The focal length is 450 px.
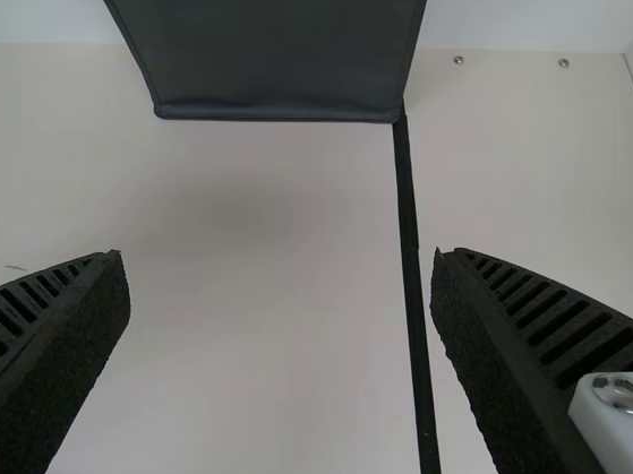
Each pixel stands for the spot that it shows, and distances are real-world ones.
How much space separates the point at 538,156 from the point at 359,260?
0.835 feet

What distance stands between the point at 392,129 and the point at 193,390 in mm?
362

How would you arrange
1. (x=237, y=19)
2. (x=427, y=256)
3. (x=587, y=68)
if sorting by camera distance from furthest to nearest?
(x=587, y=68) → (x=427, y=256) → (x=237, y=19)

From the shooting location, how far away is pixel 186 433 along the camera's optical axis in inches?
15.40

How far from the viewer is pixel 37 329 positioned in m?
0.080

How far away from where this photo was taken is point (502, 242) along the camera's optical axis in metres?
0.475

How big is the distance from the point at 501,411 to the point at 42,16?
674mm

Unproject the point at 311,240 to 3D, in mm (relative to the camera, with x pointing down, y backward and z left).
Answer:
(4, -471, 5)

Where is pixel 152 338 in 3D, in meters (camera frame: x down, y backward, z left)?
(0.098, -0.425, 0.158)

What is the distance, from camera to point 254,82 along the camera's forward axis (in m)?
0.485

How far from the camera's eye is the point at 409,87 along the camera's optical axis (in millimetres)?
561

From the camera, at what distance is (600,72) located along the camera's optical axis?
579 millimetres

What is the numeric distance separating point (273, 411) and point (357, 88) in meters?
0.349

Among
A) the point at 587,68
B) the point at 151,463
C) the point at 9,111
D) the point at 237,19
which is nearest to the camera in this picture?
the point at 151,463

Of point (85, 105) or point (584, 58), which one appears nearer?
point (85, 105)

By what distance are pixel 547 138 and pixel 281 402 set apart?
1.411ft

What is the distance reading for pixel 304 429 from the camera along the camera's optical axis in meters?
0.395

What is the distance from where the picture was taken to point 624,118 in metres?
0.549

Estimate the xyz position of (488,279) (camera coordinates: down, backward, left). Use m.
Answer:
(0.010, -0.099, -0.038)

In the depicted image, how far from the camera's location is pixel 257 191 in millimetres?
494

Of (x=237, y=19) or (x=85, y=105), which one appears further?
(x=85, y=105)

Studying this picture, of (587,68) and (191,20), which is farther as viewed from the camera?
(587,68)

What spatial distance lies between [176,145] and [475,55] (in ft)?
1.324
